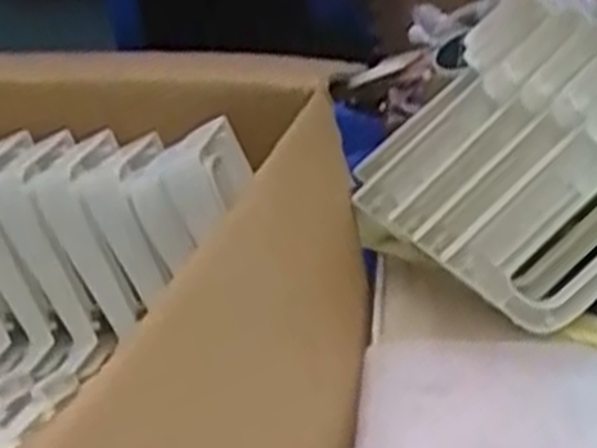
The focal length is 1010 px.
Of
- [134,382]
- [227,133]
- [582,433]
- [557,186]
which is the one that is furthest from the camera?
[227,133]

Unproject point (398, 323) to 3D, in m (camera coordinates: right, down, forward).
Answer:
(0.062, 0.062, 0.627)

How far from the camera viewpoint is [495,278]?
1.962 ft

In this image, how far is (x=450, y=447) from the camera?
51.3 cm

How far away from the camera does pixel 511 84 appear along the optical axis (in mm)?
624

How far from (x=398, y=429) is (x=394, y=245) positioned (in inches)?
8.84

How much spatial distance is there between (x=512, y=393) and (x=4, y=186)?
1.156 feet

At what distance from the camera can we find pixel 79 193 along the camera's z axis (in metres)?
0.675

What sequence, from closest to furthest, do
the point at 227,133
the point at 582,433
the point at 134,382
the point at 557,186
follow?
the point at 134,382
the point at 582,433
the point at 557,186
the point at 227,133

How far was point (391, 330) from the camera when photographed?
24.27 inches

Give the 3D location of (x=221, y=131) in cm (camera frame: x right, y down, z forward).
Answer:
(-4.7, -5.7, 63.9)

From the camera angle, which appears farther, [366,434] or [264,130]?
[264,130]

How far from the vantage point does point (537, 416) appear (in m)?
0.530

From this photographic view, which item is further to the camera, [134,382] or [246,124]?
[246,124]

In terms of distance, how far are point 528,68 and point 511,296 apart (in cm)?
14.2

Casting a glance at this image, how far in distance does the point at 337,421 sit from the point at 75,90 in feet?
1.125

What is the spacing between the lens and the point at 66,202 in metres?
0.688

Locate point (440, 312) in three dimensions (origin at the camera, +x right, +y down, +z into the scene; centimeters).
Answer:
(9.5, 5.9, 66.8)

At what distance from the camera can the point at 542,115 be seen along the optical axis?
0.597 meters

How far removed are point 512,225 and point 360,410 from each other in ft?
0.457

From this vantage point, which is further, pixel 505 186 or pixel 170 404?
pixel 505 186

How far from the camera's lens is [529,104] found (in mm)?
613

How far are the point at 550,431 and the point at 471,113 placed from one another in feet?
0.707
